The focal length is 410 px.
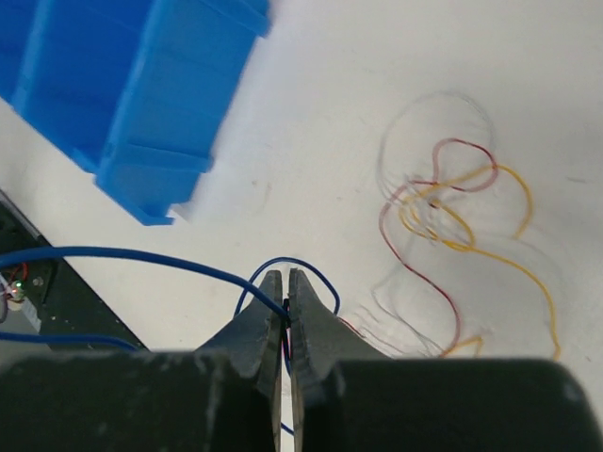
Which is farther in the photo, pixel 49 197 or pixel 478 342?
pixel 49 197

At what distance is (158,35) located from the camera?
28.2 centimetres

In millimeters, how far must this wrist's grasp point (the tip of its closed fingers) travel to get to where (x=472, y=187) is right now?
187

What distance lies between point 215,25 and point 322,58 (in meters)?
0.090

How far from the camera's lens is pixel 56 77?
374 millimetres

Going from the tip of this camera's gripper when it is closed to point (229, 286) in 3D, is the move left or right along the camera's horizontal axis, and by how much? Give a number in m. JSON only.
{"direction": "left", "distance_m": 0.065}

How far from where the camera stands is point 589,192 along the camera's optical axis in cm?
24.9

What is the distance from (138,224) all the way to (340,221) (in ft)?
0.824

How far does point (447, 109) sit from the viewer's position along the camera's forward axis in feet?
0.950

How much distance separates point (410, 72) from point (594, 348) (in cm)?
21.8

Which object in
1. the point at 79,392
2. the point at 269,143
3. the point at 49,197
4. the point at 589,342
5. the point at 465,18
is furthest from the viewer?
the point at 49,197

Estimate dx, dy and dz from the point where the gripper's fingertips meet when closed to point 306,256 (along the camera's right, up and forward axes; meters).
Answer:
(0.010, -0.007, 0.200)

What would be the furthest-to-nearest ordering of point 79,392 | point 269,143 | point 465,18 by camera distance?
point 269,143 > point 465,18 > point 79,392

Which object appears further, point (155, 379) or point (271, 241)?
point (271, 241)

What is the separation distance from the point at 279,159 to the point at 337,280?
0.385 ft

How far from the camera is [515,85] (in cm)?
26.8

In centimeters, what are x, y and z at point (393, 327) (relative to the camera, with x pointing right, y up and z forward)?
(7.0, -7.8, 31.2)

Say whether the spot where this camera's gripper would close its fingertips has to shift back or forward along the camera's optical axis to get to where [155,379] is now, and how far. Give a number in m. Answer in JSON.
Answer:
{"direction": "back", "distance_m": 0.118}

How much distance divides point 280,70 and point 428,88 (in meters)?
0.132

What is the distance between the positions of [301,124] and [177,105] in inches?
4.13

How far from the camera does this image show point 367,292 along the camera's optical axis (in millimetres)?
322

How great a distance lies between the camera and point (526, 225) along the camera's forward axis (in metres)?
0.267

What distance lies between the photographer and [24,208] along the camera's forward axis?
0.589 m

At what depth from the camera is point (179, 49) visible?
30.7 centimetres

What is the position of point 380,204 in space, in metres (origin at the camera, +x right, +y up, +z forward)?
(0.060, 0.016, 0.316)

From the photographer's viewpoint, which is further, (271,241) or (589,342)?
(271,241)

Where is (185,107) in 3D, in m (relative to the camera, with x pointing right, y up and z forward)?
(-0.099, 0.100, 0.343)
